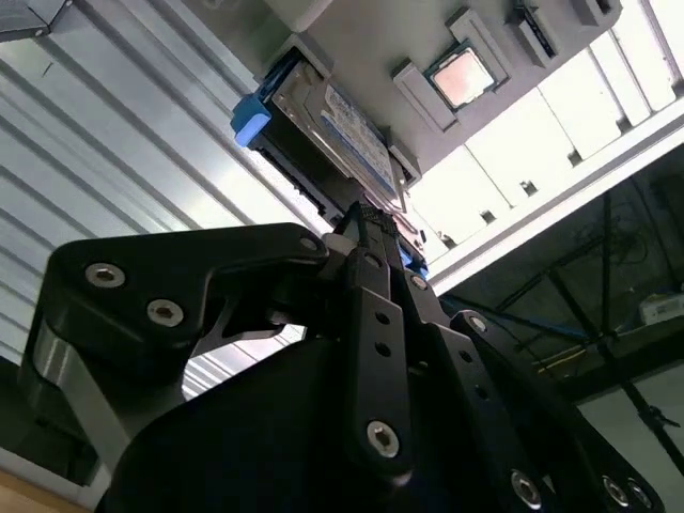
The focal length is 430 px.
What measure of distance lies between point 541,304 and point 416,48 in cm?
129.6

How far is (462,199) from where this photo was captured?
35.7 cm

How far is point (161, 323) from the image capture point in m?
0.070

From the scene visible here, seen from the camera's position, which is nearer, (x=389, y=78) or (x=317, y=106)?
(x=317, y=106)

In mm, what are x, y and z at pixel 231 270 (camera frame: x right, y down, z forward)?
(-23, 4, 92)

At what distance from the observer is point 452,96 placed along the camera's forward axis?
29.7 cm

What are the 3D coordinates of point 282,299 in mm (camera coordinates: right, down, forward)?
(-14, 11, 107)

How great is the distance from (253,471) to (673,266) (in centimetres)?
165.0

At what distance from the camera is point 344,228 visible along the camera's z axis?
6.33 inches

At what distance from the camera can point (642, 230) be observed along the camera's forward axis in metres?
1.258

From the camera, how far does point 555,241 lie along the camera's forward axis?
4.223 feet

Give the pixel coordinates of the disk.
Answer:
[343,133]

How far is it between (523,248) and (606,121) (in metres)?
1.058

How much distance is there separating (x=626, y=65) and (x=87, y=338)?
14.42 inches

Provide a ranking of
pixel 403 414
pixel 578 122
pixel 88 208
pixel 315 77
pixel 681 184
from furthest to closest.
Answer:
pixel 681 184 → pixel 88 208 → pixel 578 122 → pixel 315 77 → pixel 403 414

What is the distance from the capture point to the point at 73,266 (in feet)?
0.234

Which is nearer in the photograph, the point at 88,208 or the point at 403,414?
the point at 403,414

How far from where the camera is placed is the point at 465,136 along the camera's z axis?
319 mm
